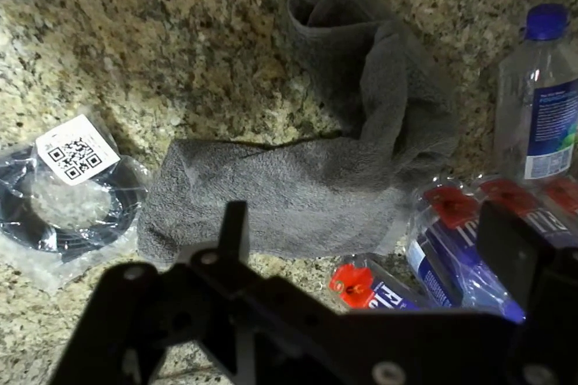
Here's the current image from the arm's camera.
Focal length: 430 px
Which way along the image's horizontal axis does the square white code label at pixel [78, 148] need to go to meet the blue cap at pixel [546, 24]? Reply with left or right. right
Judging by the image, which way, down or up, should the blue cap at pixel [546, 24] go to reach the square white code label at pixel [78, 148]? down
Does the square white code label at pixel [78, 148] measure more than 2.5cm in width? Reply YES or NO. YES
To end up at the grey cloth towel at pixel [284, 198], should the square white code label at pixel [78, 148] be nudged left or right? right
